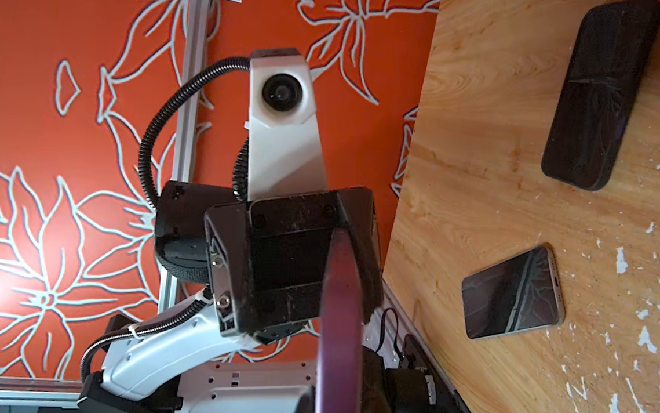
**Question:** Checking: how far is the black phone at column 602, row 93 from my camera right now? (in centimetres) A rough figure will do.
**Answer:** Around 33cm.

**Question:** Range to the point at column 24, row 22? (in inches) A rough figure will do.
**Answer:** Around 25in.

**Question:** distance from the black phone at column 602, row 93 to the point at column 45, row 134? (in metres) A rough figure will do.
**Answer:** Around 0.82m.

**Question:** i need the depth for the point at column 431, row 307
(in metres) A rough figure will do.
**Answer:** Around 0.60m.

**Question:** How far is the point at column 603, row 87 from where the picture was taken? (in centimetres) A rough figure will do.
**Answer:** Around 33cm.

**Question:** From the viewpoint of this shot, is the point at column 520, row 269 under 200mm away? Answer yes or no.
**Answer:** No.

